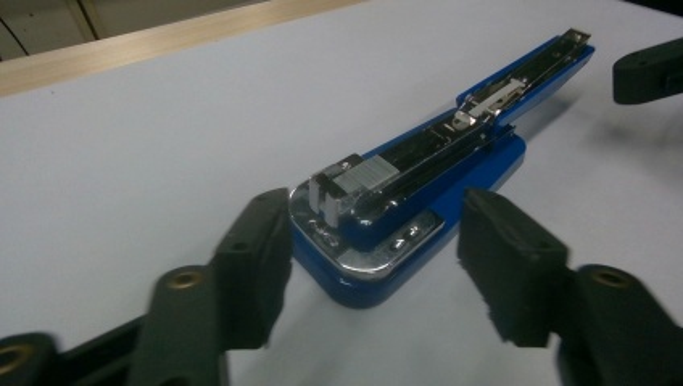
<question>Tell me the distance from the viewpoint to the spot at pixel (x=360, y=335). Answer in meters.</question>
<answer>Seen from the camera, the spot at pixel (x=360, y=335) lies at a depth of 0.123 meters.</answer>
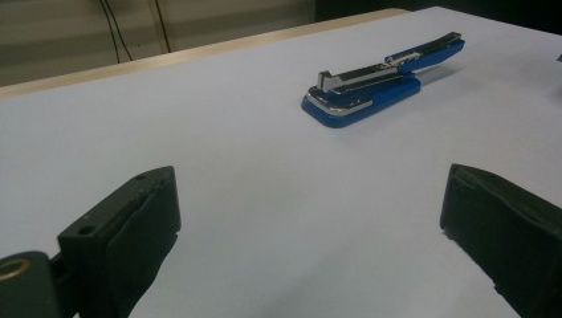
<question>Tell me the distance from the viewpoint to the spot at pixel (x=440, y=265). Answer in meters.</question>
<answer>Seen from the camera, the spot at pixel (x=440, y=265) lies at a depth of 0.166 meters.</answer>
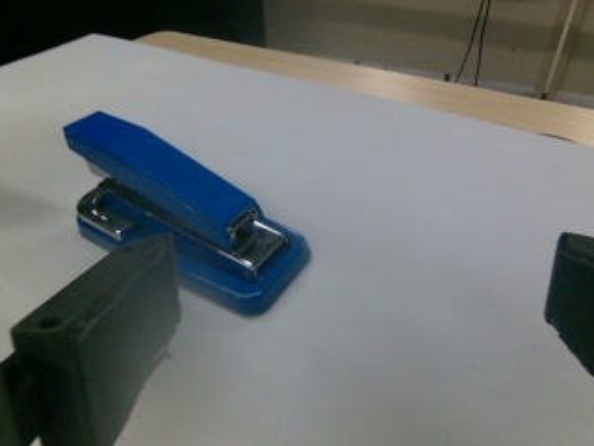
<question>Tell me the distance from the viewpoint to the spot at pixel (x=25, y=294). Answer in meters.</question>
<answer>Seen from the camera, the spot at pixel (x=25, y=294) lies at a depth of 0.208 meters.</answer>
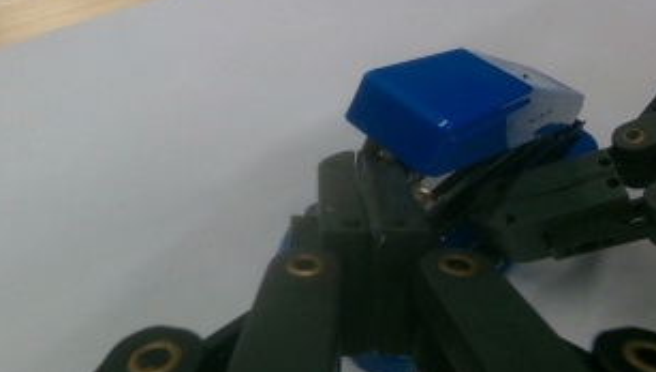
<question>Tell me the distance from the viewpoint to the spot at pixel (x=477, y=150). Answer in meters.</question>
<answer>Seen from the camera, the spot at pixel (x=477, y=150) lies at a depth of 0.101 meters.</answer>
